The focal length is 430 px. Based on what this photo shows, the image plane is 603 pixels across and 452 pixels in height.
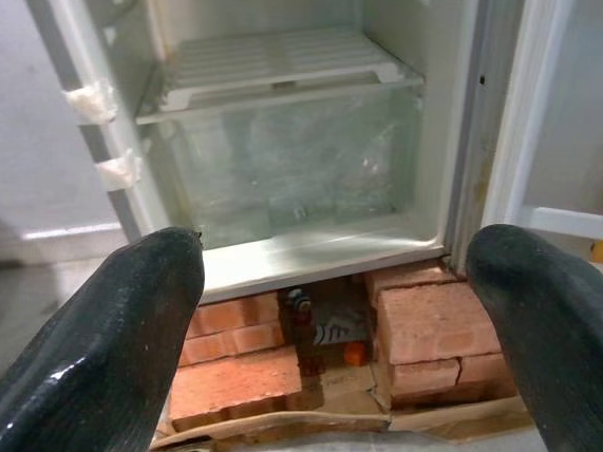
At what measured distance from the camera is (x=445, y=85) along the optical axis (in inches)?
20.43

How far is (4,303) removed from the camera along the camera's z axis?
944 mm

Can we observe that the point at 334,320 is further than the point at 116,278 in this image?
Yes

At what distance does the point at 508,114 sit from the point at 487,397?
0.435 metres

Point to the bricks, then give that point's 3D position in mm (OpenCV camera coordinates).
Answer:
[275,377], at (-41, 236, 673)

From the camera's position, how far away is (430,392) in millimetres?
627

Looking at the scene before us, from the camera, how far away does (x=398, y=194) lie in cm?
67.7

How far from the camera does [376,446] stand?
64.4cm

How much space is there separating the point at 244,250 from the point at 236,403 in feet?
0.749

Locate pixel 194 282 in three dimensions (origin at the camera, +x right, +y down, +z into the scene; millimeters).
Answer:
(-24, 13, 97)

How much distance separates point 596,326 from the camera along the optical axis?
0.201 ft

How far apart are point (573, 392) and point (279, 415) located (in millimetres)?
620

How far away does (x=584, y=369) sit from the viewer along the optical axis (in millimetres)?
63

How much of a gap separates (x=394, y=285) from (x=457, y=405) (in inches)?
8.08

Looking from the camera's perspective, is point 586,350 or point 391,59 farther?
point 391,59

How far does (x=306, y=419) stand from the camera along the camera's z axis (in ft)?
2.101

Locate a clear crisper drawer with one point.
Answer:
[288,162]

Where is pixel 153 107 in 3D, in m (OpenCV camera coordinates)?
(-0.183, -0.147, 0.538)

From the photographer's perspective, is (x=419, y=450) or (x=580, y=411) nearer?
(x=580, y=411)
